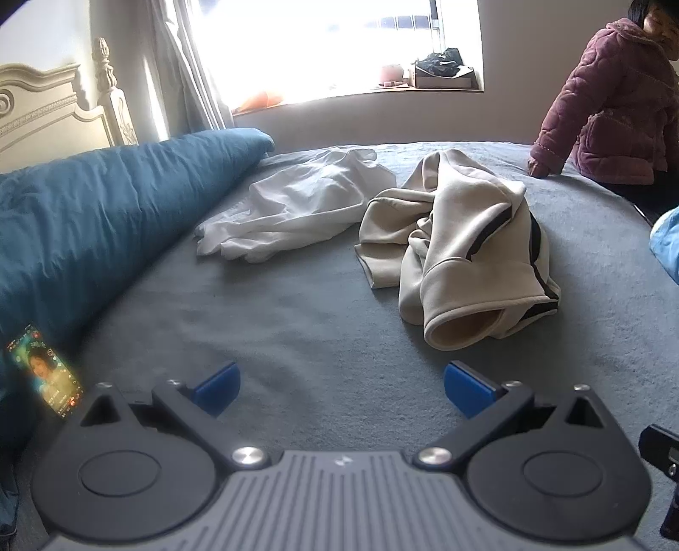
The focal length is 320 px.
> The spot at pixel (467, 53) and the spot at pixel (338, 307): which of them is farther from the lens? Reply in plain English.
Looking at the spot at pixel (467, 53) and the spot at pixel (338, 307), the one further back is the spot at pixel (467, 53).
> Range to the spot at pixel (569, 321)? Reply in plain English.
The scene depth at the spot at pixel (569, 321) is 33.3 centimeters.
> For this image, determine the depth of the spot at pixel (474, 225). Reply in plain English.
The camera is separated from the spot at pixel (474, 225) by 30.1 centimeters.
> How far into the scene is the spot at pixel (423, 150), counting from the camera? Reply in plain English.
The distance between the lens and the spot at pixel (423, 150) is 89.3 centimeters.
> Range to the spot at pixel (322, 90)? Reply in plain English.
The z-distance from the camera to the spot at pixel (322, 90) is 156.2 centimeters.
